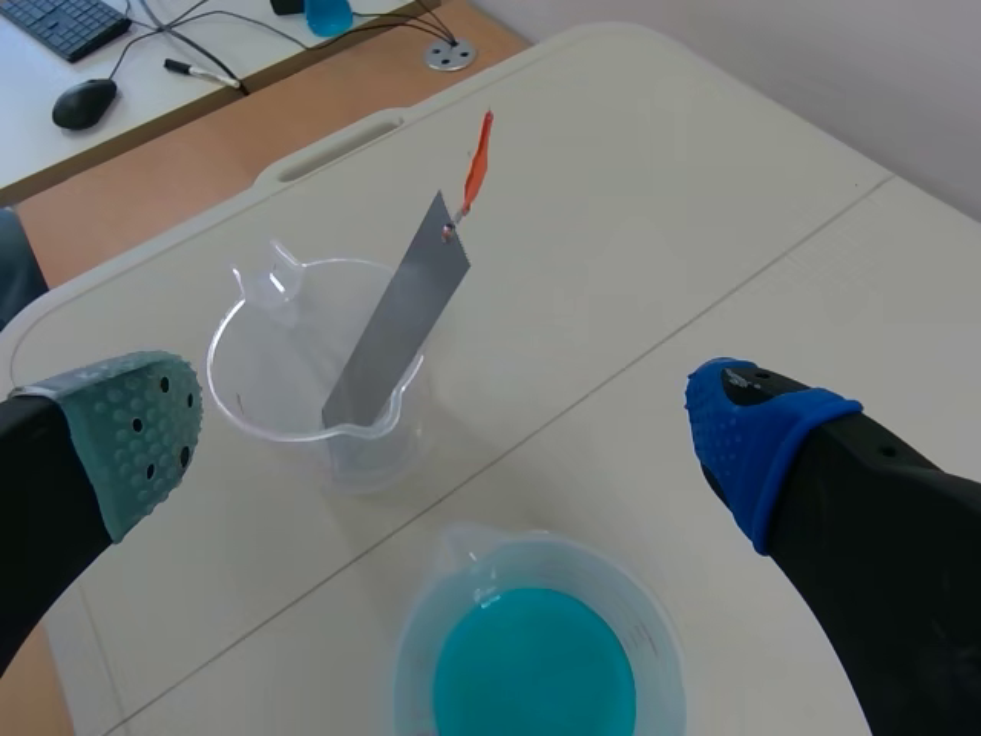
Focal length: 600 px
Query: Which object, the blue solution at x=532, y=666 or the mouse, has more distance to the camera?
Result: The mouse.
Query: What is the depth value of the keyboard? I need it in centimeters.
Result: 90.3 centimeters.
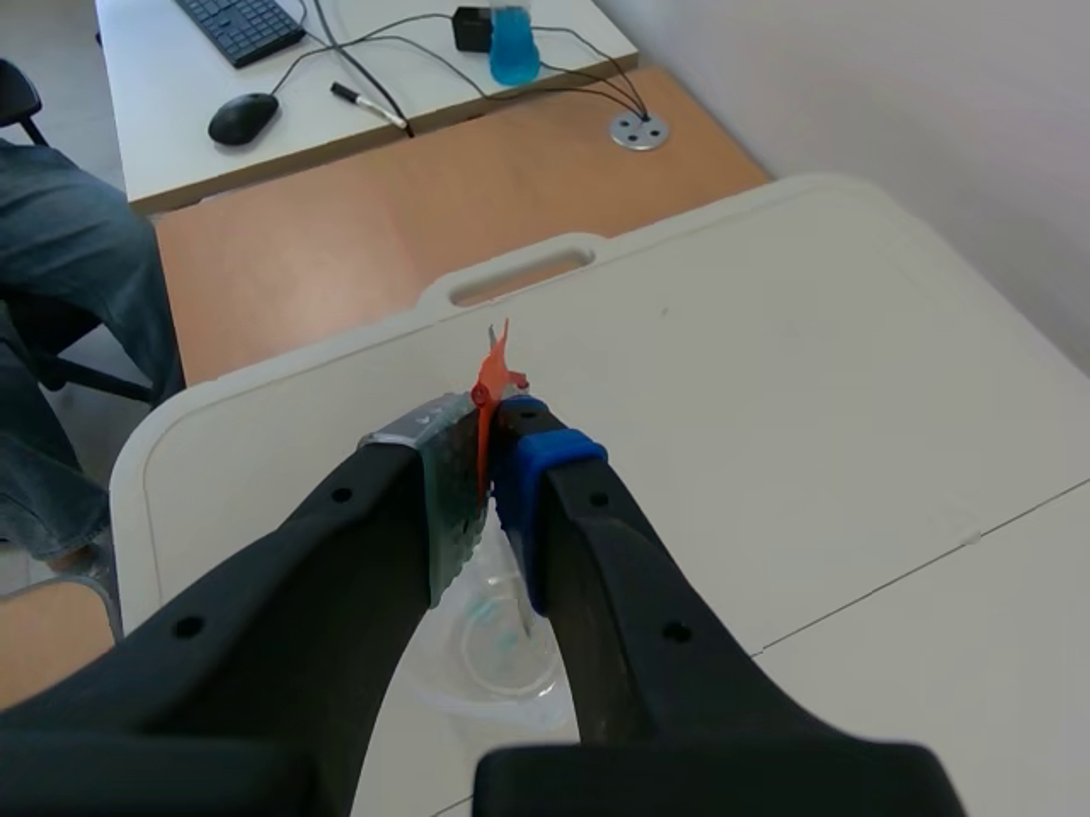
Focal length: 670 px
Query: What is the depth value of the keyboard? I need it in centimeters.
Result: 94.5 centimeters.
